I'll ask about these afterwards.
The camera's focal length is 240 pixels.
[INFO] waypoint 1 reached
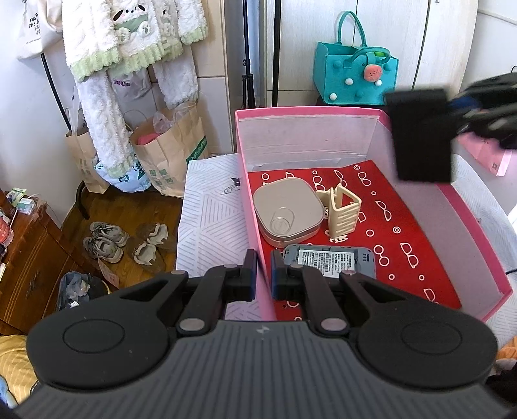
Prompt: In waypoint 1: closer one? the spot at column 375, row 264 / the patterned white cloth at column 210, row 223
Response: Closer: the spot at column 375, row 264

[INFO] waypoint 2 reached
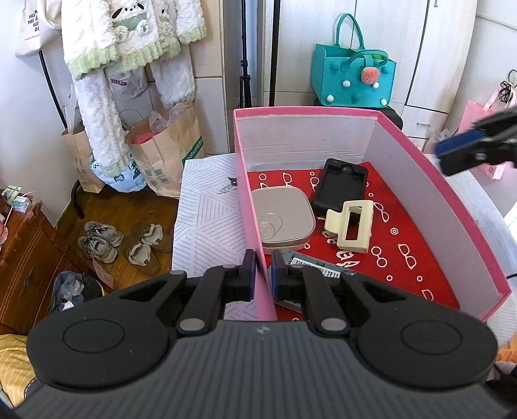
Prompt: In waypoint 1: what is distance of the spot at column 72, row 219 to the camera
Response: Close to 100.4cm.

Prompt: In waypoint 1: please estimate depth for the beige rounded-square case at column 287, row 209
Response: Around 26.5cm.

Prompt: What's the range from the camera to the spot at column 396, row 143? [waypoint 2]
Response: Close to 27.4cm.

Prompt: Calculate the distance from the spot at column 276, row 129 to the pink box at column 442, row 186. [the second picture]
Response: roughly 21.2cm

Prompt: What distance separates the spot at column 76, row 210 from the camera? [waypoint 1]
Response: It's about 103.6cm away.

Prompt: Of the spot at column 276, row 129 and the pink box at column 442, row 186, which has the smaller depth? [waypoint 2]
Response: It looks like the pink box at column 442, row 186 is nearer.

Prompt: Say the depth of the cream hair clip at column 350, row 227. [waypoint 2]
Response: Depth: 25.4cm.

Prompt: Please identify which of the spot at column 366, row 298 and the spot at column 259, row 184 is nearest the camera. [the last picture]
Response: The spot at column 366, row 298 sits closer.

